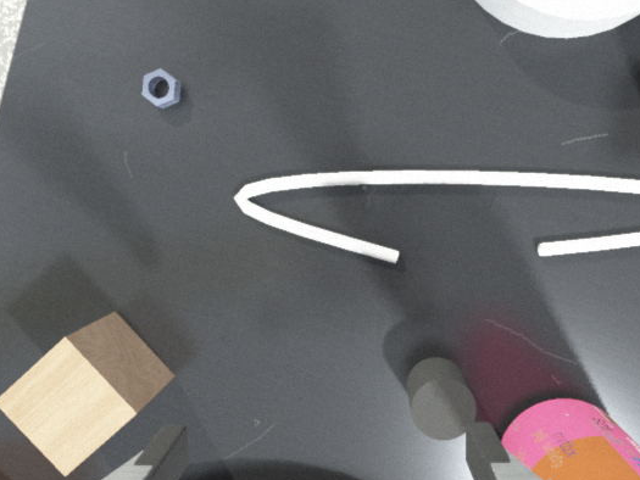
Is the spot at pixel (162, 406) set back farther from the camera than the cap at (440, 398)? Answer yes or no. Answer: yes
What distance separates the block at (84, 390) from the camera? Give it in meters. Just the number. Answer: 0.198
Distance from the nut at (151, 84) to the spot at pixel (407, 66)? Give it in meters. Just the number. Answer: 0.103
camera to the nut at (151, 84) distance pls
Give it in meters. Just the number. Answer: 0.218
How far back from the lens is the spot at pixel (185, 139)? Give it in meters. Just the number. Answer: 0.223
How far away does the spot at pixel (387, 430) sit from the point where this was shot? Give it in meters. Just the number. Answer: 0.229
